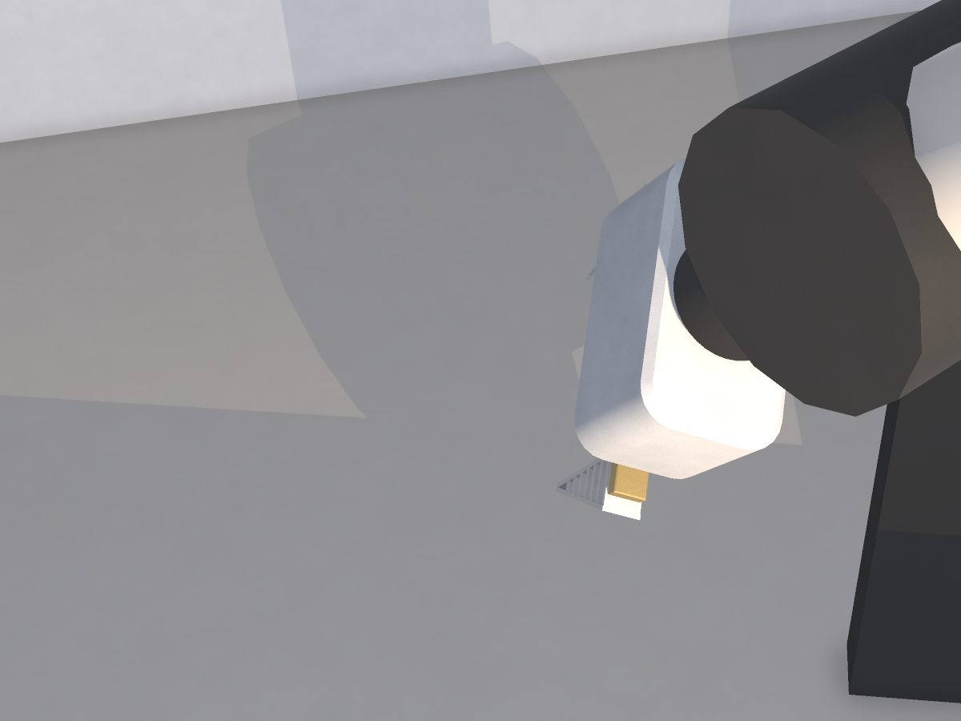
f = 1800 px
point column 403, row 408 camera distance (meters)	2.60
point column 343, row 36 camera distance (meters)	3.13
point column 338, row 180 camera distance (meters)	3.01
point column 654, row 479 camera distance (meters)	2.48
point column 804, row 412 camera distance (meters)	2.57
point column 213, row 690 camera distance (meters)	2.23
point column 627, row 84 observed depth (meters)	3.20
